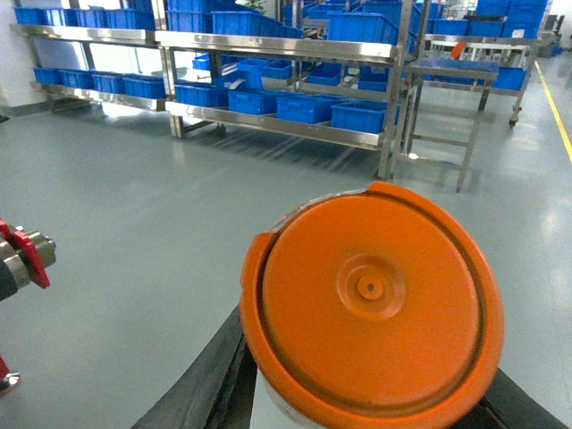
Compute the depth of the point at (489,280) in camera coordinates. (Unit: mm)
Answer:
67 mm
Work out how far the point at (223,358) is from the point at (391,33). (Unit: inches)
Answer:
101.8 in
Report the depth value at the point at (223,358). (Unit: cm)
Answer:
6.8 cm
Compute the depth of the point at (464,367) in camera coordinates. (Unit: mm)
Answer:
63 mm
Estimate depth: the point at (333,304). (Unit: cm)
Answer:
6.7 cm
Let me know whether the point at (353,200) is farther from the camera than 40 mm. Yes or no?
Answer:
yes
